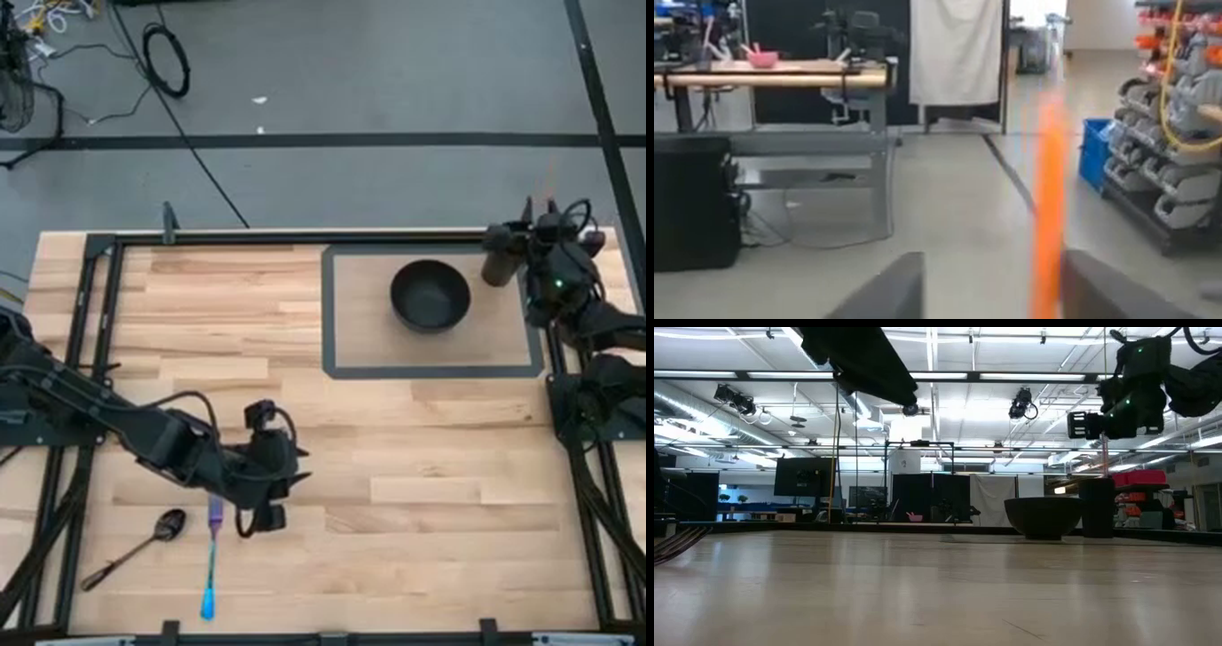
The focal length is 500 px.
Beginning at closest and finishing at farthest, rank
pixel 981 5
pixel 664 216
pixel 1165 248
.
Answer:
pixel 664 216
pixel 1165 248
pixel 981 5

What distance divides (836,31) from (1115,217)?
196.5cm

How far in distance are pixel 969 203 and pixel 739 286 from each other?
145.6 cm

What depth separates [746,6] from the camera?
4209 millimetres

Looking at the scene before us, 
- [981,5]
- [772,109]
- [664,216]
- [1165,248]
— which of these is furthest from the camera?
[981,5]

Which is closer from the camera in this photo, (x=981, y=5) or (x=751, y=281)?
(x=751, y=281)

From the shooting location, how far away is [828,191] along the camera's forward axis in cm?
316.6

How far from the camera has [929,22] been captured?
456.2cm

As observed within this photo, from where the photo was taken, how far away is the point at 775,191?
308.5 centimetres

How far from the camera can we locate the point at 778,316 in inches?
75.52

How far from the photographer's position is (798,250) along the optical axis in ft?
8.013

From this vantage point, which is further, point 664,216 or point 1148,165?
point 1148,165

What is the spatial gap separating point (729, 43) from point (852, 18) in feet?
2.331

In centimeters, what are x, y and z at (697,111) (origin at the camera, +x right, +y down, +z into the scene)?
(-145.3, -29.2, 303.9)

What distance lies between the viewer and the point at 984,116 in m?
5.059

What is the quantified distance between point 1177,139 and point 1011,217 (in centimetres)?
98.4

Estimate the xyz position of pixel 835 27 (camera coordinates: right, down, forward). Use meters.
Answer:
(-0.575, -0.731, 2.829)

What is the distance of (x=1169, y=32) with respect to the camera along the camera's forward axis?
2.594m

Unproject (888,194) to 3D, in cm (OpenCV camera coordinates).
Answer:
(-26.0, 18.8, 261.5)

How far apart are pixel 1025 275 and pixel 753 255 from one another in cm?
130.9

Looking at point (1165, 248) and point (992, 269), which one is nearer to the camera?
point (992, 269)

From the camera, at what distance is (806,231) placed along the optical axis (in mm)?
2635

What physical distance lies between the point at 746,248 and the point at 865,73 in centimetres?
105.0
